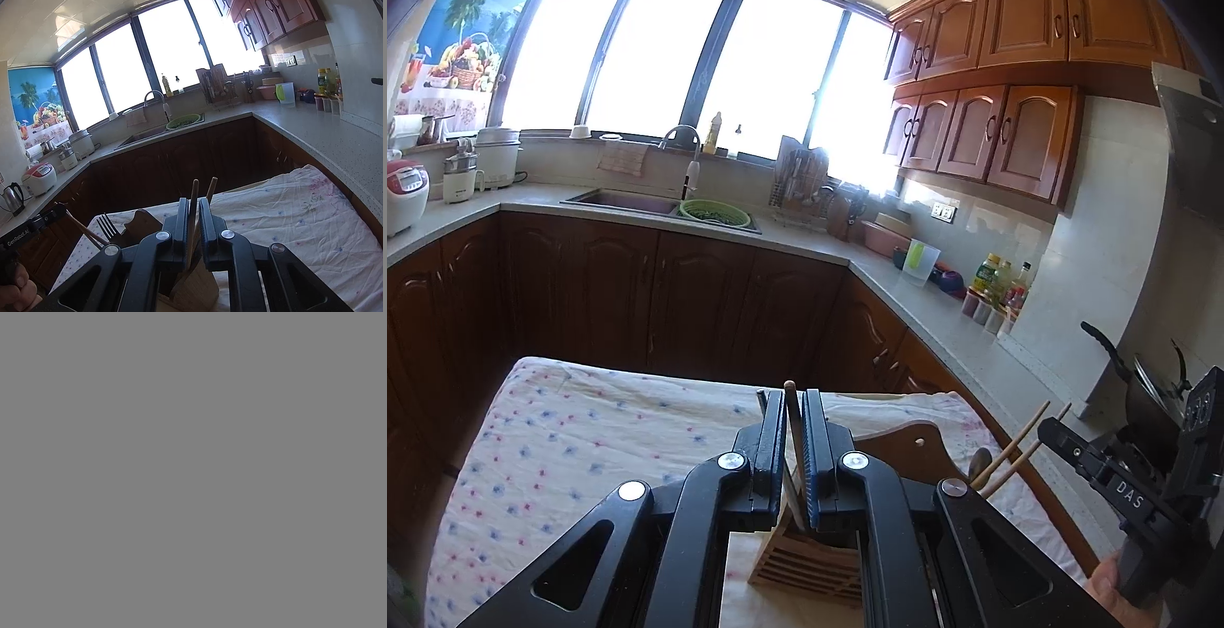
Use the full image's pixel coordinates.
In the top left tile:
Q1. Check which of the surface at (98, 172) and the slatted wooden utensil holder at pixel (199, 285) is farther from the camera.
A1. surface at (98, 172)

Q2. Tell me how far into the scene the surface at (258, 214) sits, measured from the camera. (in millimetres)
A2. 343

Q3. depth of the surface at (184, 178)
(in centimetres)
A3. 132.1

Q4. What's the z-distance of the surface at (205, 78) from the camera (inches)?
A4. 52.8

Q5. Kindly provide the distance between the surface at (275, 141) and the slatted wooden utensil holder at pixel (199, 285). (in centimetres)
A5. 79.2

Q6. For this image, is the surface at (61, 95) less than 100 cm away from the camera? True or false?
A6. False

